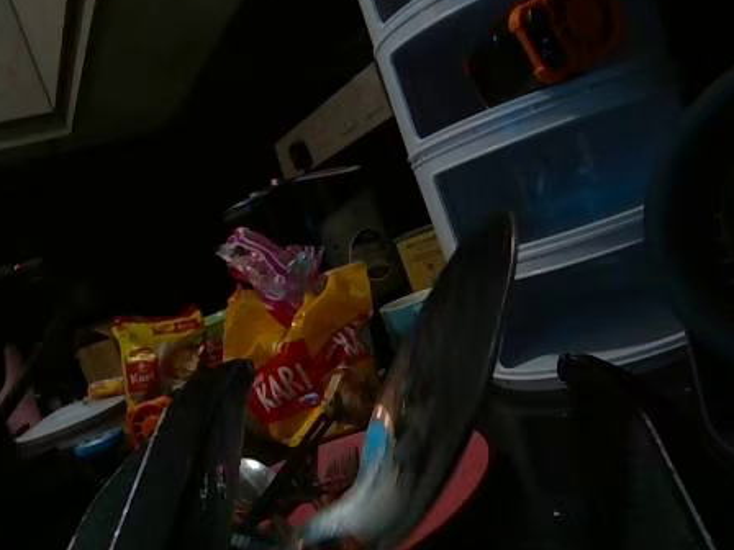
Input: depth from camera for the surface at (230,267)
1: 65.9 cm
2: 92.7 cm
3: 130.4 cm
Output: 1
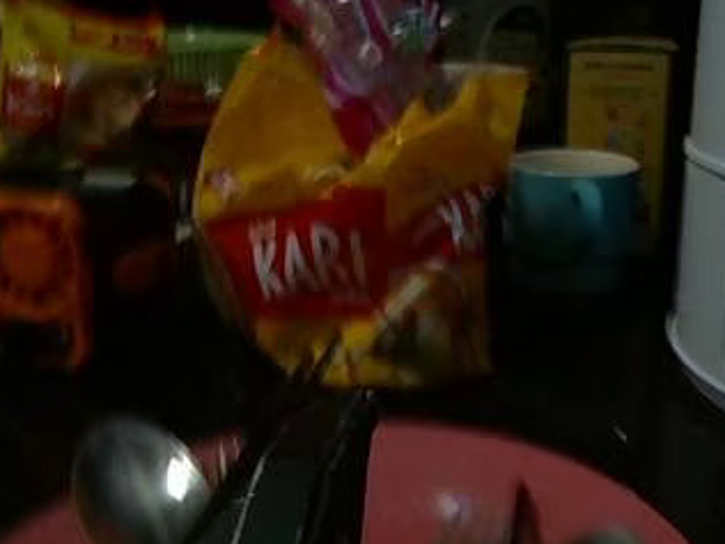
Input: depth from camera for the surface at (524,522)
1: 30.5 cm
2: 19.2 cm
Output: 1
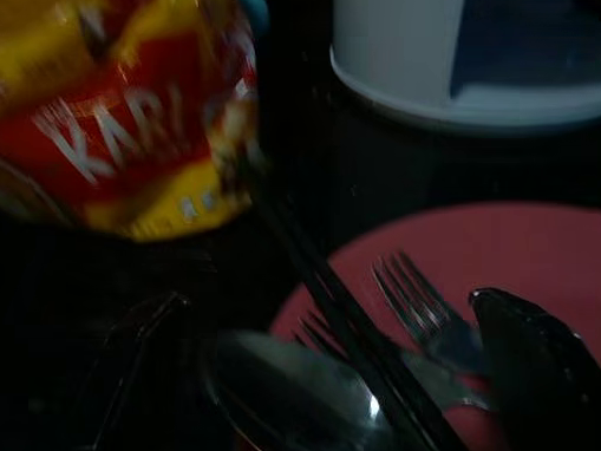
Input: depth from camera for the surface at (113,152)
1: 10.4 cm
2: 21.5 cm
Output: 2
